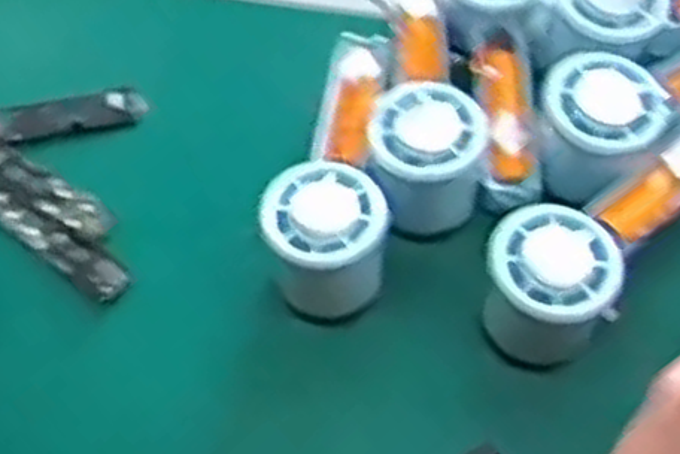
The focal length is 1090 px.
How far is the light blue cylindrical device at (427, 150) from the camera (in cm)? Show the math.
Opposite edges: (427, 81), (427, 238)
Real size ≈ 7.9 cm
Size in the image = 238 - 81 = 157 px
Depth = focal length * real size / size in the image = 1090 * 7.9 / 157 = 54.8 cm
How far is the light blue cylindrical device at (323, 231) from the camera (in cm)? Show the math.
Opposite edges: (323, 160), (323, 321)
Real size ≈ 7.9 cm
Size in the image = 321 - 160 = 161 px
Depth = focal length * real size / size in the image = 1090 * 7.9 / 161 = 53.5 cm
